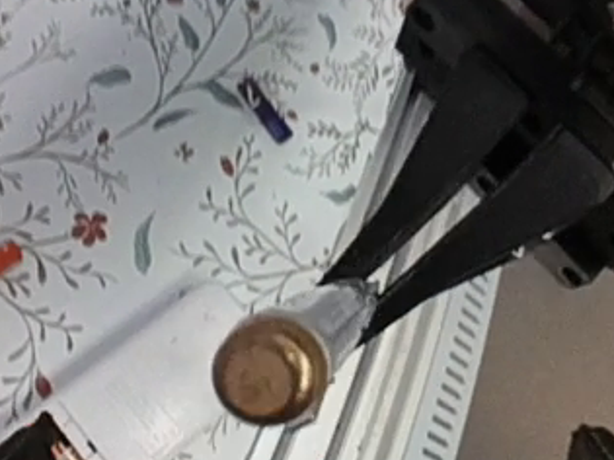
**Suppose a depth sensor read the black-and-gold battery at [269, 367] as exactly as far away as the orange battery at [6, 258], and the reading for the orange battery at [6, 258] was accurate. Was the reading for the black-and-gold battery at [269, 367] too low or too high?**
too high

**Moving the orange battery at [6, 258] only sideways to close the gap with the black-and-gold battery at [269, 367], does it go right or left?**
right

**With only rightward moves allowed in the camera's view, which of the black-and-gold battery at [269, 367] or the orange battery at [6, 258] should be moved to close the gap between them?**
the orange battery

